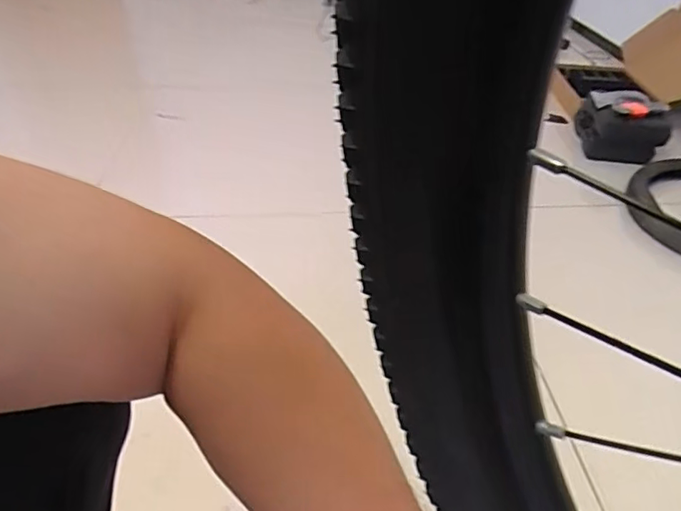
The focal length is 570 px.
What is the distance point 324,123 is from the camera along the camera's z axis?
5.705ft

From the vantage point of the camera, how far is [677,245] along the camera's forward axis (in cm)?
98.4

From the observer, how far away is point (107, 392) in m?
0.267

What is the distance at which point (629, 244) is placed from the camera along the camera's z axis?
102.0 cm

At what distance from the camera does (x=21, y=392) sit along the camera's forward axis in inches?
9.36

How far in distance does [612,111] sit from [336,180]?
2.520 ft

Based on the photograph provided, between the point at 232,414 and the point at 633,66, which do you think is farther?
the point at 633,66

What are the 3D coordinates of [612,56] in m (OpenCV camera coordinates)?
(0.963, -0.710, 1.890)

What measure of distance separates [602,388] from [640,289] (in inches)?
11.85

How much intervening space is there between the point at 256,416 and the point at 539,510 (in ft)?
0.479

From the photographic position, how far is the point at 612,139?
1314mm

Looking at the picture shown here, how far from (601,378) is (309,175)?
1254mm

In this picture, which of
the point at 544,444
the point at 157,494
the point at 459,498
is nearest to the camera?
the point at 544,444

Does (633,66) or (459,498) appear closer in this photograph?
(459,498)

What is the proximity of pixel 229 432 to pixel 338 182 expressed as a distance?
1419mm

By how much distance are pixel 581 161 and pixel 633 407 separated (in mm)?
775

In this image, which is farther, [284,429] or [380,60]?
[284,429]

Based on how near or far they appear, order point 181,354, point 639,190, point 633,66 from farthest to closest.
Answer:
point 633,66
point 639,190
point 181,354

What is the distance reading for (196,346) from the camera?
272 mm

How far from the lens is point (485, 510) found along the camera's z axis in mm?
204

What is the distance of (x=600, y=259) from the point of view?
1025 mm

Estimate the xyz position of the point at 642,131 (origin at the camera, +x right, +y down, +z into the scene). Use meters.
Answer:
(0.728, -0.299, 1.276)

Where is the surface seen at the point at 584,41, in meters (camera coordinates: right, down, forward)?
(0.842, -0.744, 1.854)
